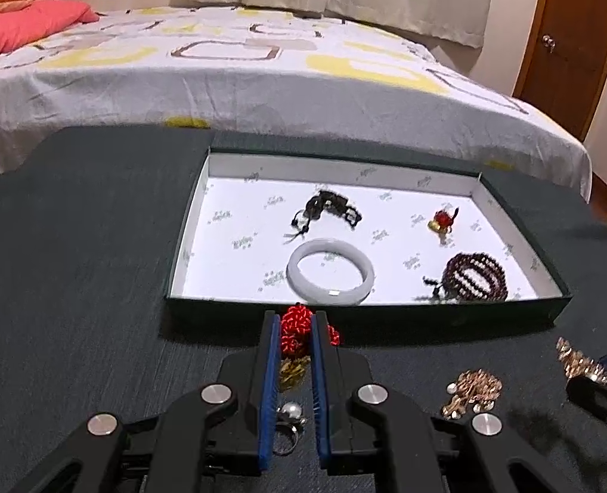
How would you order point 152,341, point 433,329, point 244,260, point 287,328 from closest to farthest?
point 287,328
point 152,341
point 433,329
point 244,260

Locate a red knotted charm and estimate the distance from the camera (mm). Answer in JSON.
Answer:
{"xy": [295, 326], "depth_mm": 131}

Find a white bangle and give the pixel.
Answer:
[330,263]

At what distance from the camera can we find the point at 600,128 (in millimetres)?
1954

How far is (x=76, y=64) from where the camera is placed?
54.6 cm

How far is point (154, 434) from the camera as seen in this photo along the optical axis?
7.1 cm

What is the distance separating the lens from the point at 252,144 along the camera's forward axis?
1.695 ft

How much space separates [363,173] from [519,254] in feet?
0.636

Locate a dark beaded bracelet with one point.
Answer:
(474, 270)

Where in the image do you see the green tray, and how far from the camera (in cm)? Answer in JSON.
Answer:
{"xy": [356, 312], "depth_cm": 23.0}

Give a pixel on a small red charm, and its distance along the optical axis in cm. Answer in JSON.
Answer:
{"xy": [441, 220], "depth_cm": 35.9}

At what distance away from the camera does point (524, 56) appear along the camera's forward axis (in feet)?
5.763

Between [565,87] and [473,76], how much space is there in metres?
0.772

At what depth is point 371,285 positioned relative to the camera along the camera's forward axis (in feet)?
0.918

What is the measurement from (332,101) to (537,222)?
0.361 m

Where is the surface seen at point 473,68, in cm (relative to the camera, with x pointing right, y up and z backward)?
(101.3, 104.2, -183.0)

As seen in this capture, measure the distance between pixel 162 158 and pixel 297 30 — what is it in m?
0.923

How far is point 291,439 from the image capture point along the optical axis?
18.8cm

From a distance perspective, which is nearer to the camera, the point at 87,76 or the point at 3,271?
the point at 3,271

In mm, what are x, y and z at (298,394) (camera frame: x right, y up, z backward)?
(-3, -90, -212)

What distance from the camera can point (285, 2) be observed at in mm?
1543

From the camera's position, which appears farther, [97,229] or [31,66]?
[31,66]
